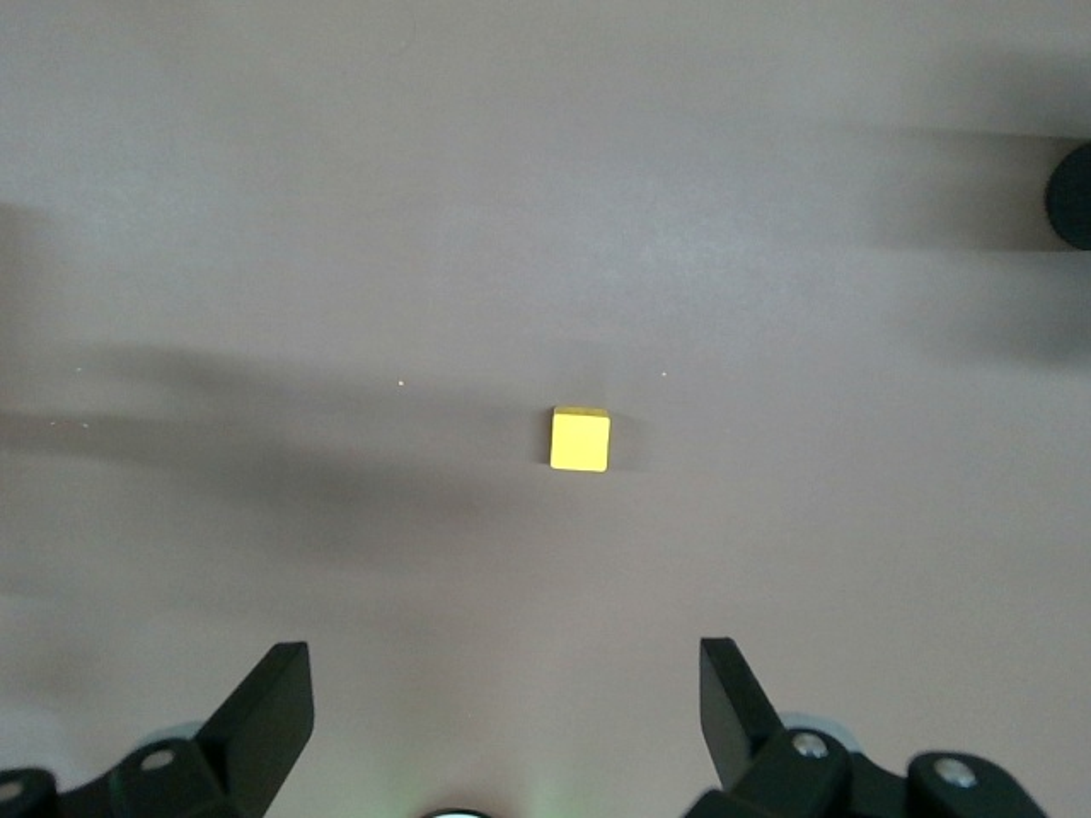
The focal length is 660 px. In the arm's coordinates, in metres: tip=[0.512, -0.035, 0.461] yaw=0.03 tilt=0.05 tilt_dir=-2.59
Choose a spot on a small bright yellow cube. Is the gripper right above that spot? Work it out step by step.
Small bright yellow cube: at (582, 426)
Going straight down, the gripper lands at: (555, 410)
Offset right in the image: about 0.024 m
Offset up in the image: about -0.013 m
Image right, in the arm's axes = (cos(yaw), sin(yaw)) = (cos(0.03), sin(0.03)) = (1.000, 0.030)
Image up, in the arm's axes = (-sin(yaw), cos(yaw)) = (-0.030, 1.000)
Move = offset right * image right + offset up * image up = 0.024 * (1.000, 0.030) + (-0.013) * (-0.030, 1.000) = (0.024, -0.012) m
Target = tip + move = (0.512, -0.035) + (0.024, -0.012) = (0.536, -0.047) m
Distance to move = sqrt(0.024^2 + (-0.012)^2) = 0.027 m
Lined up (within 0.02 m)? 0.027 >= 0.02, so no
